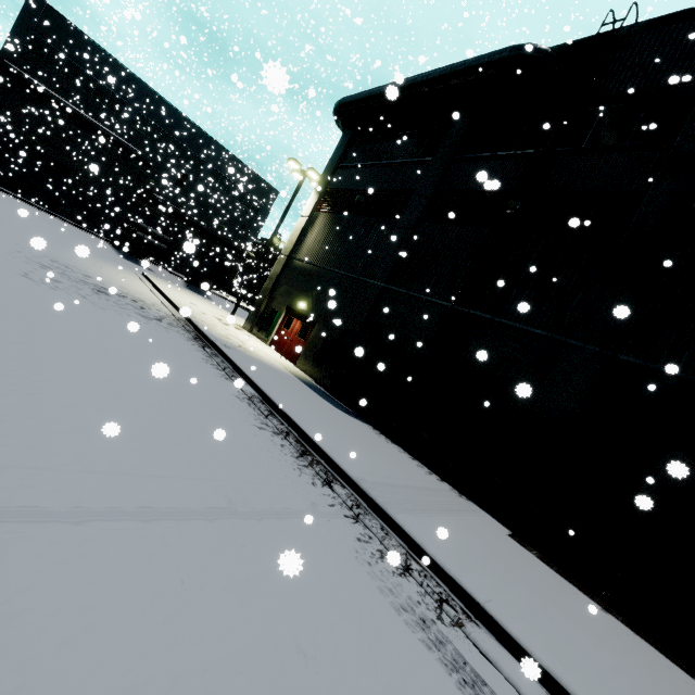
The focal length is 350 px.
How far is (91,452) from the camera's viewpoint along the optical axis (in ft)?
13.0

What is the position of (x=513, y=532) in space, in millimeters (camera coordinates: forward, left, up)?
(8406, -4006, -4479)

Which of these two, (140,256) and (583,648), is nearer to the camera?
(583,648)

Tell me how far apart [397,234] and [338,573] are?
1295 cm

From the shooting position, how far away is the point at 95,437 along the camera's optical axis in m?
4.25

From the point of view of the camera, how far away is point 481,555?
6.08 metres

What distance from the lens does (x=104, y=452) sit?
4.06 metres

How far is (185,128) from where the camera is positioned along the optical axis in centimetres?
3641

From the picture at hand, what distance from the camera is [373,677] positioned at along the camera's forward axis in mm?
3025

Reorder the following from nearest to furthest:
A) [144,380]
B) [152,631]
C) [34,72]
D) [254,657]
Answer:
[152,631] → [254,657] → [144,380] → [34,72]

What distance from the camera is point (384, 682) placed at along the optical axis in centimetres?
303

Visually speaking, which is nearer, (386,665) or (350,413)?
(386,665)

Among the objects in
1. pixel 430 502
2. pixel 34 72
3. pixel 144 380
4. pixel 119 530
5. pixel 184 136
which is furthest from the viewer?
pixel 184 136

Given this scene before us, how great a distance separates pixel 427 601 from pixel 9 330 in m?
7.66

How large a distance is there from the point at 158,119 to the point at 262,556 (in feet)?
144

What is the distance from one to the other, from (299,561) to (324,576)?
2789 mm

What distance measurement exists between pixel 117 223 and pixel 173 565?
4225 centimetres

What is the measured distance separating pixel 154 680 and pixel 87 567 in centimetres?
100

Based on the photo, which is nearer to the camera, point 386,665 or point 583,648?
point 386,665

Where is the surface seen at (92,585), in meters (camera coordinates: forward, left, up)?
(2.56, 1.88, -1.76)

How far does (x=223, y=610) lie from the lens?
290 centimetres

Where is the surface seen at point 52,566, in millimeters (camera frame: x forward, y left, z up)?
(2562, 2174, -1614)

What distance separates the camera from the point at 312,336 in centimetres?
1631
